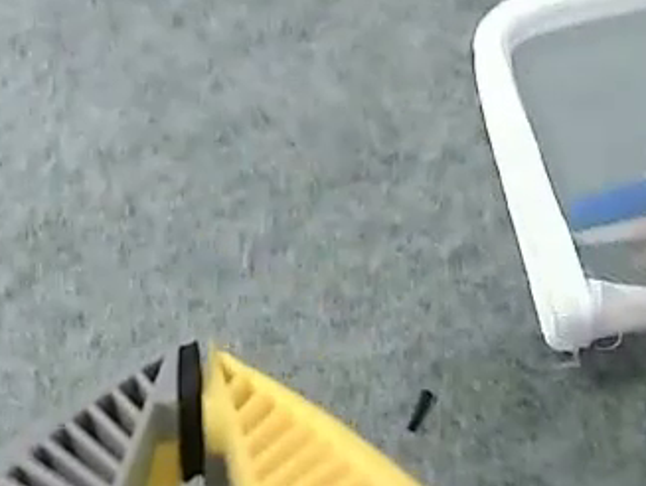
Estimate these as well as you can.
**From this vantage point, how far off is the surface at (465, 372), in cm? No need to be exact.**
Around 27 cm

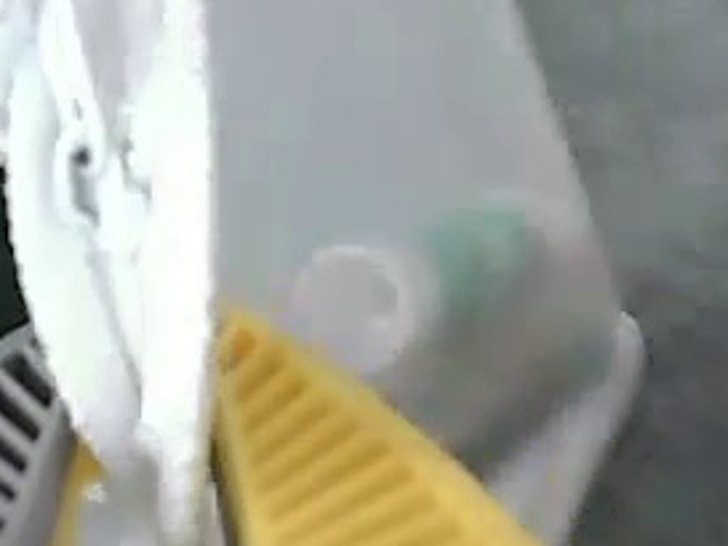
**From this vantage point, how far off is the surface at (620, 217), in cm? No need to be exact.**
Around 33 cm

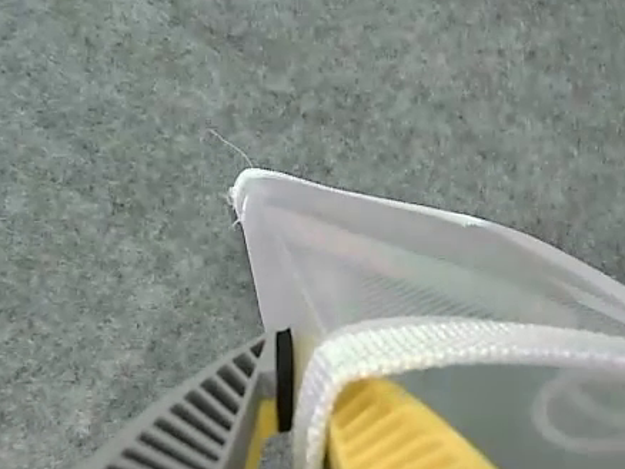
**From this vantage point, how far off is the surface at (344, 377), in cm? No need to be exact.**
Around 11 cm

